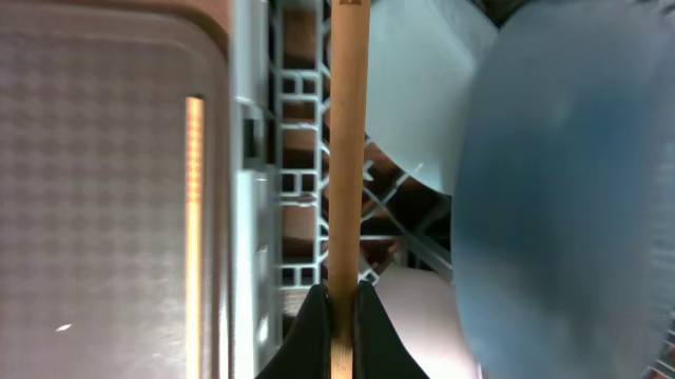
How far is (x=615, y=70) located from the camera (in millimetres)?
125

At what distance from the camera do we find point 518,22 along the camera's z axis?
137mm

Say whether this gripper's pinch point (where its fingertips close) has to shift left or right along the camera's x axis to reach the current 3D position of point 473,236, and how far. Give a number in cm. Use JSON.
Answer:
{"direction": "right", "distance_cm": 5.3}

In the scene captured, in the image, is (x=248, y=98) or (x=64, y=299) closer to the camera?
(x=248, y=98)

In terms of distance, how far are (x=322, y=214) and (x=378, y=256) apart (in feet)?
0.177

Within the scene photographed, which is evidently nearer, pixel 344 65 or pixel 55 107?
pixel 344 65

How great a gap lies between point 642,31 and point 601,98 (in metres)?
0.031

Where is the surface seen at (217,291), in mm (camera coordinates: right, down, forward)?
(-86, 76, 252)

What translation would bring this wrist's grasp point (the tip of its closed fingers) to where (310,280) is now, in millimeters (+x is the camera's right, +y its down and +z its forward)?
(-17, 32, 153)

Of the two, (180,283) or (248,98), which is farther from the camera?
(180,283)

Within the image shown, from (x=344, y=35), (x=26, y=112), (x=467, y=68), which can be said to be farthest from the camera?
(x=26, y=112)

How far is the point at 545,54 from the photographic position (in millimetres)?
127

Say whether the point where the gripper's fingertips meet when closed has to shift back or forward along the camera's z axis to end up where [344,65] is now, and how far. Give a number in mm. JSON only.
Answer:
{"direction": "back", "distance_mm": 19}

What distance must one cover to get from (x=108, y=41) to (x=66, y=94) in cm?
4.6

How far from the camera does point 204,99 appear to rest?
0.789ft

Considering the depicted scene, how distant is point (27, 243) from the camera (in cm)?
23.7

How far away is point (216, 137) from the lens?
0.243 meters

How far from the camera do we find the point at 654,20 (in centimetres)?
12.8

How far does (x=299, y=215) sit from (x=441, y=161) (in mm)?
129

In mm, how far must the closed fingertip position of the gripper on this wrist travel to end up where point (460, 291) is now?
66

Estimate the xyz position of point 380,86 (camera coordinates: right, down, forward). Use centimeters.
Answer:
(2.0, -4.4, 14.8)

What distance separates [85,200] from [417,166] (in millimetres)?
229

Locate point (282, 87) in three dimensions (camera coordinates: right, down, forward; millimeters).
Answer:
(-35, -68, 232)

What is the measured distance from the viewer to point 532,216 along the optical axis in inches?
4.93

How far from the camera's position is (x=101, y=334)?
0.247m

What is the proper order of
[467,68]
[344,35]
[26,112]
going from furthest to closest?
[26,112] > [467,68] > [344,35]
